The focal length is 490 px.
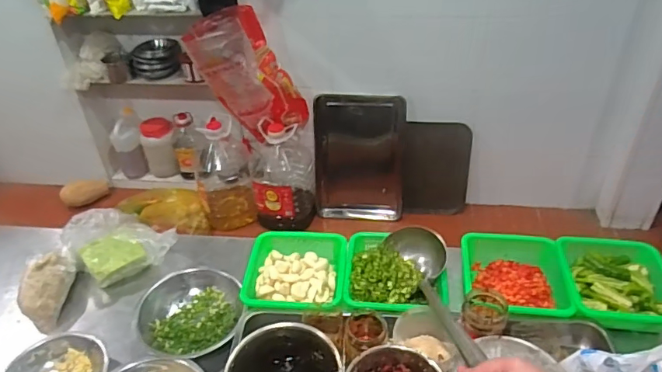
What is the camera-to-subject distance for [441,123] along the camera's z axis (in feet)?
7.206

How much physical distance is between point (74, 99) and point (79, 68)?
0.630 feet

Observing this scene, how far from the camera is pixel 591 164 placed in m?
2.210

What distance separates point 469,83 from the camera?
209.9 centimetres

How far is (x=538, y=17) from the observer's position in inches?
75.10

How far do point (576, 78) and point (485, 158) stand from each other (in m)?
0.510

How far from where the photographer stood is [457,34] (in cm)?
197.6

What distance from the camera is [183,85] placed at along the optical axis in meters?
2.346

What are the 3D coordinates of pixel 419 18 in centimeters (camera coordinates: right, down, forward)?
(35.2, -67.1, 194.1)

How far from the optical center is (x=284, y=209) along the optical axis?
2220 mm

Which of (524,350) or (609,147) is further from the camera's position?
(609,147)

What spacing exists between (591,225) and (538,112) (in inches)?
25.00

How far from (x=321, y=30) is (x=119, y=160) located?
1.293 m

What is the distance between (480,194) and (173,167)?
1643 mm

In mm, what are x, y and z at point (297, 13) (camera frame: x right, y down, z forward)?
(-135, -704, 1981)

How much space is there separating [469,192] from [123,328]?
1822mm

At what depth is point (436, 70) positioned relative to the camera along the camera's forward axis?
2054mm

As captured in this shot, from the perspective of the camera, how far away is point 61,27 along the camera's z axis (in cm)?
225.6

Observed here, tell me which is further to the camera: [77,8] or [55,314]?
[77,8]

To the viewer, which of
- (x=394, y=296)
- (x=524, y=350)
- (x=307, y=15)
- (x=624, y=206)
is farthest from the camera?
(x=624, y=206)

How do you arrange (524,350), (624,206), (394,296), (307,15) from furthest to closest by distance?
1. (624,206)
2. (307,15)
3. (394,296)
4. (524,350)

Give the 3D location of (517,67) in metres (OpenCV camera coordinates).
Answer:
(0.779, -0.498, 2.036)

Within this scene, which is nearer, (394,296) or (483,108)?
(394,296)
